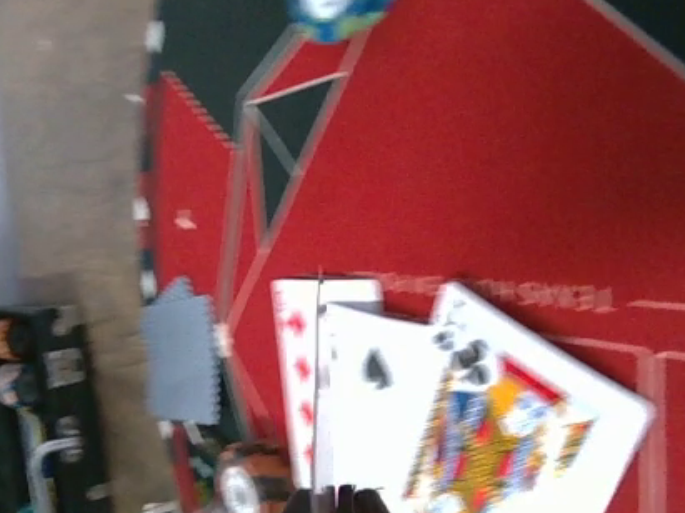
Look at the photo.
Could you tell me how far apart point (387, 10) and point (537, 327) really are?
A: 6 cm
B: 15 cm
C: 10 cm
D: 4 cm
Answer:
C
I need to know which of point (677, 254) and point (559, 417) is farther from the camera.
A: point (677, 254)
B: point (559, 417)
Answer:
B
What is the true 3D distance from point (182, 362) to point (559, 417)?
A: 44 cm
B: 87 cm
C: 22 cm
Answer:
C
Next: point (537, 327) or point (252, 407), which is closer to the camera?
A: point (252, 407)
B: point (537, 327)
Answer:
B
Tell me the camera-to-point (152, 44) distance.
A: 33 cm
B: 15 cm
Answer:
A
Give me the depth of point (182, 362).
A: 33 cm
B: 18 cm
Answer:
A
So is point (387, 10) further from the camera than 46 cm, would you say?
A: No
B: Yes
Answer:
A
